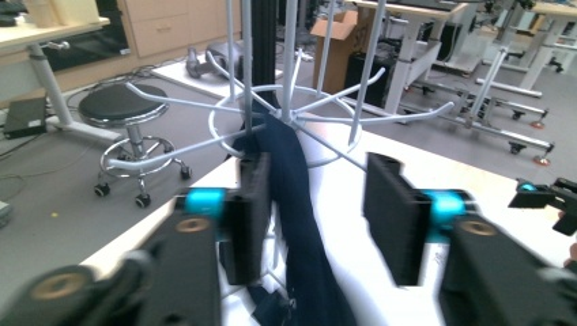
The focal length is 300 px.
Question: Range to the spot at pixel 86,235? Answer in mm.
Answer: It's 1135 mm away.

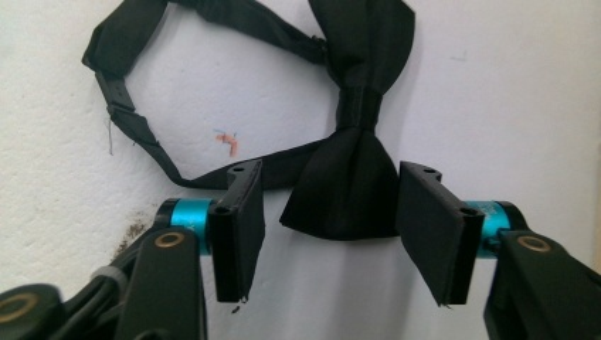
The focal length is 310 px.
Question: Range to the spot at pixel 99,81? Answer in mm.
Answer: It's 116 mm away.

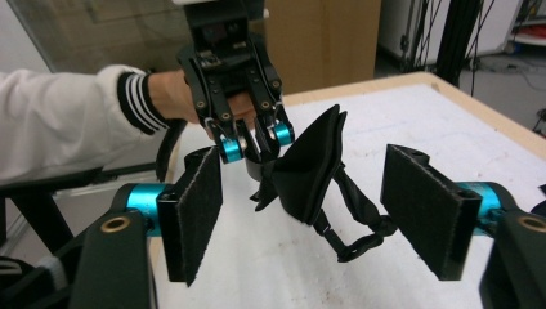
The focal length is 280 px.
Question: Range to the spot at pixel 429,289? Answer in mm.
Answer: It's 257 mm away.

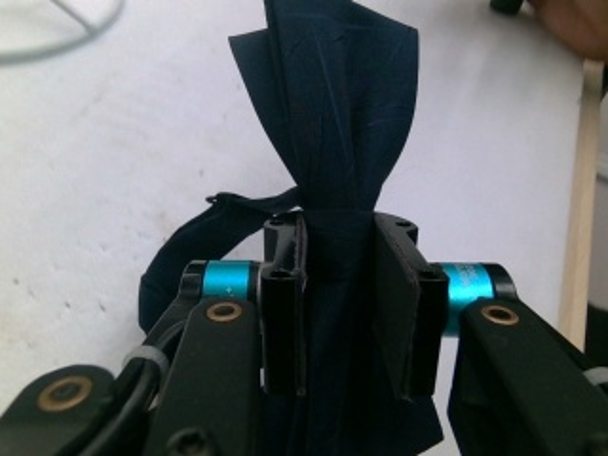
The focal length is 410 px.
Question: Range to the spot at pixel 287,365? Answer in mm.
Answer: It's 78 mm away.

